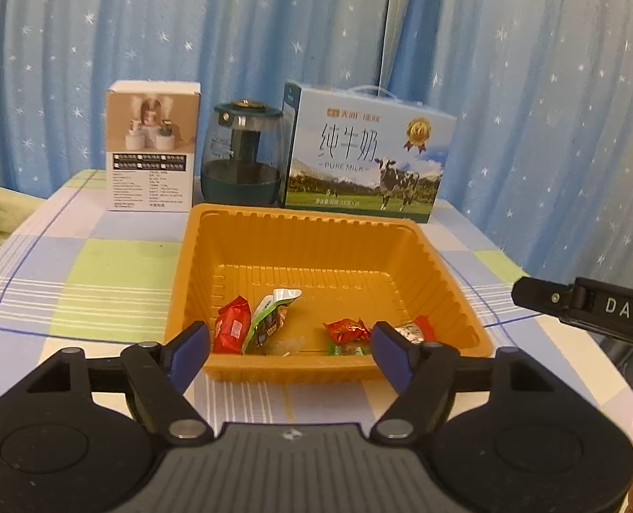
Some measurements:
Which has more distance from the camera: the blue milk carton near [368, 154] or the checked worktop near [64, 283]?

blue milk carton

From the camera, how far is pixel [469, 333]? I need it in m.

0.308

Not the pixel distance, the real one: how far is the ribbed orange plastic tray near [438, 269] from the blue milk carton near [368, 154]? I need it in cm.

24.7

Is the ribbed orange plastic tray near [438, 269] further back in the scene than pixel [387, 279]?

No

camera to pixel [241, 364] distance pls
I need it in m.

0.229

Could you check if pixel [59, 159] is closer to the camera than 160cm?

Yes

